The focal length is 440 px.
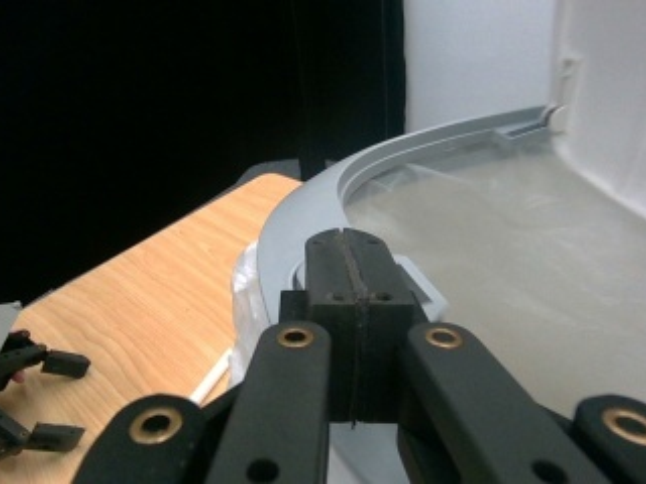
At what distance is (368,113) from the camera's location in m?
1.698

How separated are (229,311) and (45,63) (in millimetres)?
799

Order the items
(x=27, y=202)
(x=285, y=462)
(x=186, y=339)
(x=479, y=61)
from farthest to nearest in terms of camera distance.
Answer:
(x=479, y=61), (x=27, y=202), (x=186, y=339), (x=285, y=462)

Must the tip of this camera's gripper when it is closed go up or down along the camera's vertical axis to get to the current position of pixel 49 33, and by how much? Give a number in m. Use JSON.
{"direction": "up", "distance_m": 0.452}

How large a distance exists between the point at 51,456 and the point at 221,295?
0.222 meters

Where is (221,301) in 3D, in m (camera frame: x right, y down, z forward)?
(-0.118, 0.069, 0.502)

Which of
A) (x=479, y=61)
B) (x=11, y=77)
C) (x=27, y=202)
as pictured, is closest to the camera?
(x=11, y=77)

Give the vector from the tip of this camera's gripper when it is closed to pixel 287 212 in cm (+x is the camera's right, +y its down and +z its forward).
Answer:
(-1.8, -1.8, 6.0)

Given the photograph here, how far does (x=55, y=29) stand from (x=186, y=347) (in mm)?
847

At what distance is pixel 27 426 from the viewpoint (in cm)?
39.3

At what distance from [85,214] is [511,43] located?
4.823 feet

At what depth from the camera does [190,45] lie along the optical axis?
116.7 centimetres

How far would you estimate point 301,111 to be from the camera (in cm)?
154.3

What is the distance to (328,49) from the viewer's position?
1.552 metres

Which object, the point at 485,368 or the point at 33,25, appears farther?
the point at 33,25

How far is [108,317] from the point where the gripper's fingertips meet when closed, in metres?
0.474

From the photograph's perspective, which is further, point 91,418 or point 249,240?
point 249,240

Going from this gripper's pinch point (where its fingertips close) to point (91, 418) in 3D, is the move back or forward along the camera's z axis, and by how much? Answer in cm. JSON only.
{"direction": "forward", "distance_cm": 28.0}

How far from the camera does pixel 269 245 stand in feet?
0.523

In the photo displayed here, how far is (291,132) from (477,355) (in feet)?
5.133

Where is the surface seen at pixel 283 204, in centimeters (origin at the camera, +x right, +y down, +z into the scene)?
(-1.6, -1.5, 18.1)

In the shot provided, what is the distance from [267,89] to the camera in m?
1.417

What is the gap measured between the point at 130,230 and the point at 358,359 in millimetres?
1253

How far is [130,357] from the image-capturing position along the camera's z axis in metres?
0.447

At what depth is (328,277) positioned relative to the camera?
0.089 m

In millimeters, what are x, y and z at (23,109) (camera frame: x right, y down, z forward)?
(-643, -284, 907)

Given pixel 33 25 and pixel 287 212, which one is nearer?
pixel 287 212
